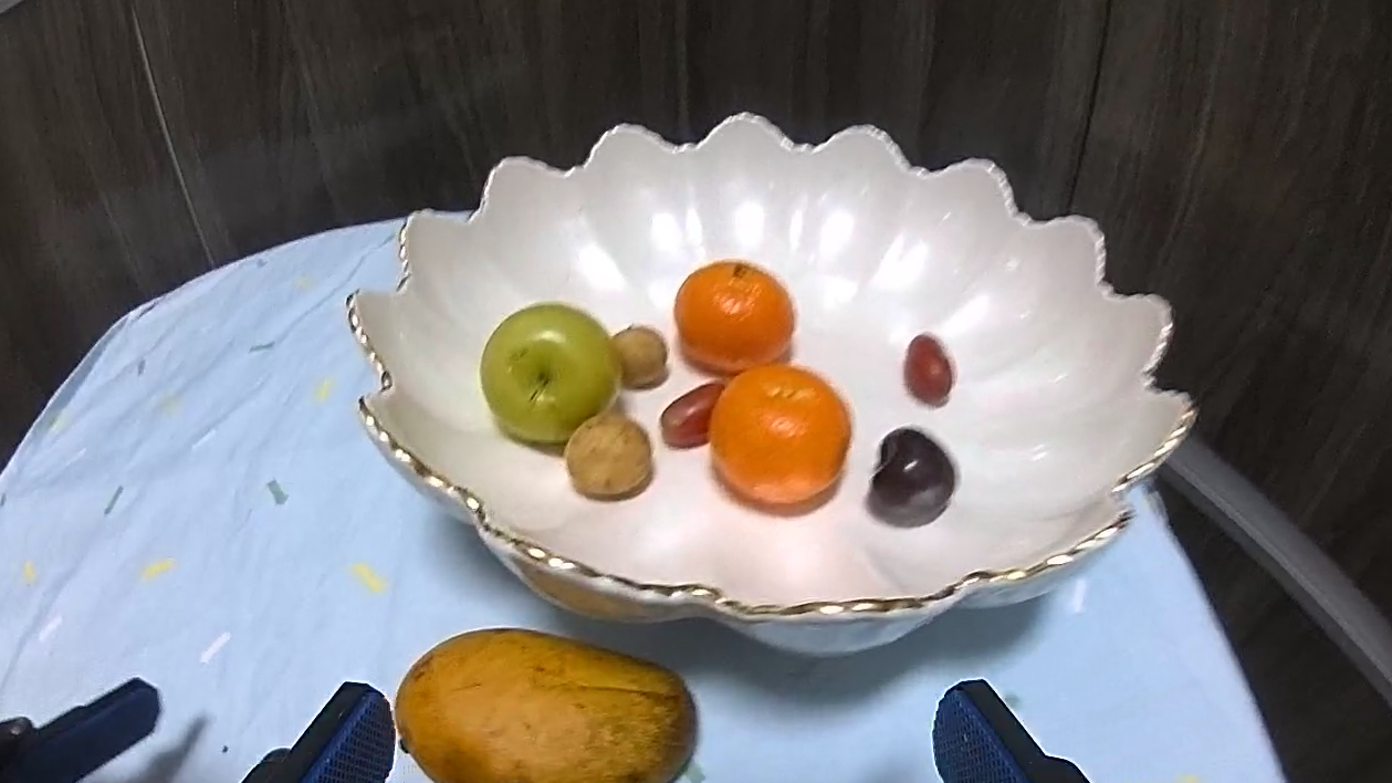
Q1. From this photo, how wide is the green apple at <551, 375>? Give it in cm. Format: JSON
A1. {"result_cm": 4.6}

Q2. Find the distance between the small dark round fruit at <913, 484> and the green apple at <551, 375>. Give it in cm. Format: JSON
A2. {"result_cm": 11.9}

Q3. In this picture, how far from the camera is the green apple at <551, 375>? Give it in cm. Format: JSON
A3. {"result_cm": 21.6}

